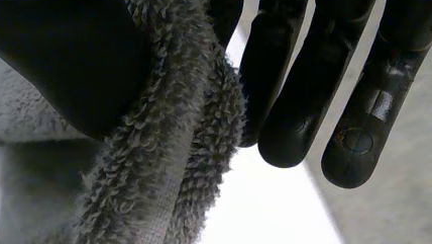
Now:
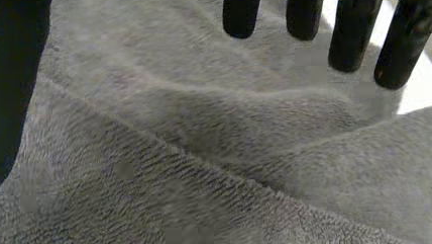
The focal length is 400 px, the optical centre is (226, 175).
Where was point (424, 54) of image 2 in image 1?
hidden
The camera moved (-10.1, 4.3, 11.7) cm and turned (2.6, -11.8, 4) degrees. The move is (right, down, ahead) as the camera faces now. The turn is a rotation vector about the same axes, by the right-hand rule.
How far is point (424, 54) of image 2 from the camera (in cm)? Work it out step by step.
In image 1: hidden, so can't triangulate
Depth by eye ≈ 65.3 cm
